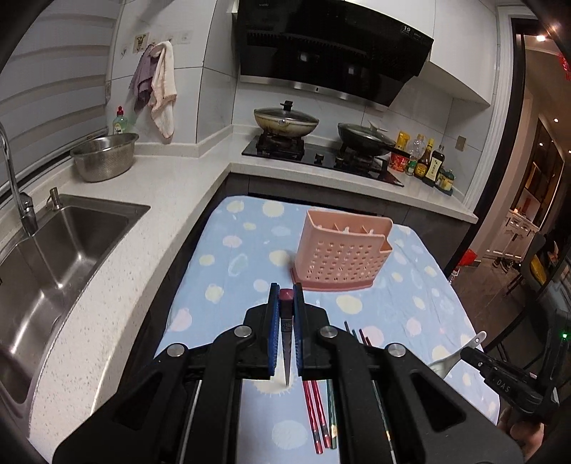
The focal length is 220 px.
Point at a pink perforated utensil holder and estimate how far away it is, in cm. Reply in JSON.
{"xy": [343, 257], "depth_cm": 37.9}
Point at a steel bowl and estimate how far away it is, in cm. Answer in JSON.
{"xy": [105, 155], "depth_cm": 47.7}
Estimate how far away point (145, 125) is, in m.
0.668
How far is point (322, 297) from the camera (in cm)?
40.8
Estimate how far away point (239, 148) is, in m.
0.950
